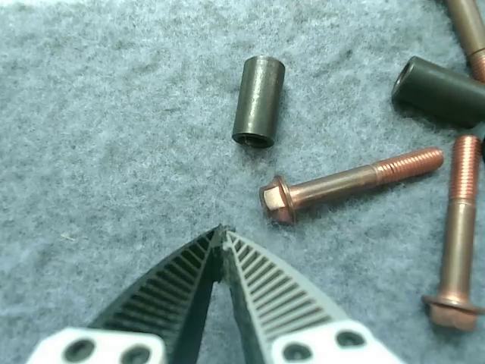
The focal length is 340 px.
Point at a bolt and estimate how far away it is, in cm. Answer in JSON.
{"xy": [348, 183], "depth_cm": 13.3}
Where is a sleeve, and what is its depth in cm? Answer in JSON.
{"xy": [259, 101], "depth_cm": 13.6}
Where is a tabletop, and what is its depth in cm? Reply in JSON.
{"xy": [99, 113], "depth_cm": 15.4}
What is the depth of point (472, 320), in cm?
11.6
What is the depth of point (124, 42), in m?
0.161
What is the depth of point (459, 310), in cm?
11.8
